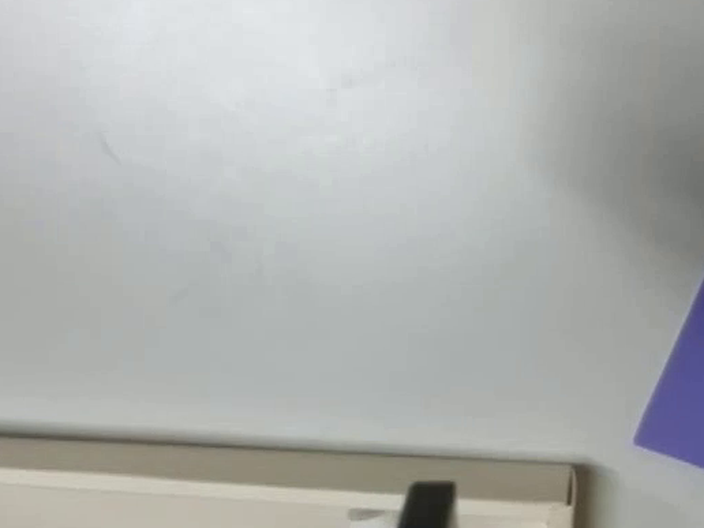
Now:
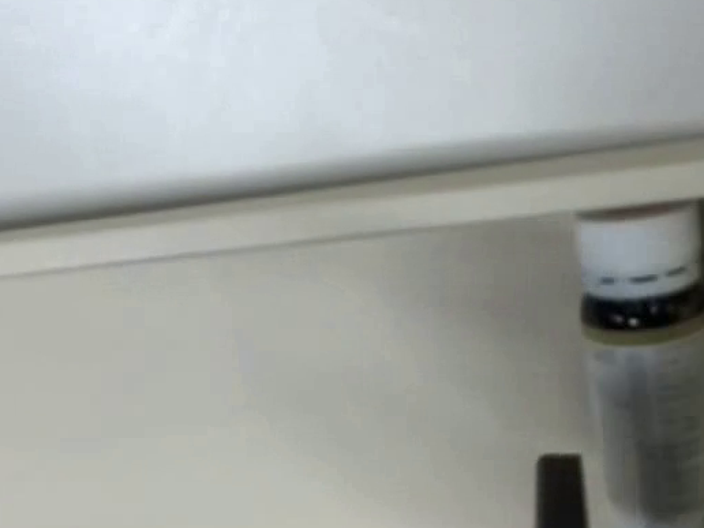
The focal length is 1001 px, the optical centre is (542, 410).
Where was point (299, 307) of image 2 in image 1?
[120, 503]
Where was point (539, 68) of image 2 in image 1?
[262, 407]
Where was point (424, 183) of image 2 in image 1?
[185, 463]
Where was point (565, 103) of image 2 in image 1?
[276, 425]
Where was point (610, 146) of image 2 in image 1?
[300, 451]
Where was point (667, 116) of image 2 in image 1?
[332, 441]
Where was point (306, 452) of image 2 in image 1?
out of view
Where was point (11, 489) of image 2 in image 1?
out of view
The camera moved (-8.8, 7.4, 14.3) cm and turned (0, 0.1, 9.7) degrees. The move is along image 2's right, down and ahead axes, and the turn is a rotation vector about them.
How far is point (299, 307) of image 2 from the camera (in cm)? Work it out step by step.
In image 1: (120, 503)
Lens distortion: small
With the camera's turn undone = (120, 503) rotated by (0, -0.1, -9.7) degrees = (140, 573)
Parallax in y = 573 - 307 = 266 px
Pixels from centre = 573 - 410 = 163 px
Depth = (focal length × move down - pixels from centre × move ahead) / parallax = (1001 × 7.4 - 163 × 14.3) / 266 = (7407.4 - 2330.9) / 266 = 5076.5 / 266 = 19.1 cm
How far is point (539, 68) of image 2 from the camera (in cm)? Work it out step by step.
In image 1: (262, 407)
Lens distortion: small
With the camera's turn undone = (262, 407) rotated by (0, -0.1, -9.7) degrees = (264, 454)
Parallax in y = 454 - 68 = 386 px
Pixels from centre = 454 - 410 = 44 px
Depth = (focal length × move down - pixels from centre × move ahead) / parallax = (1001 × 7.4 - 44 × 14.3) / 386 = (7407.4 - 629.2) / 386 = 6778.2 / 386 = 17.6 cm
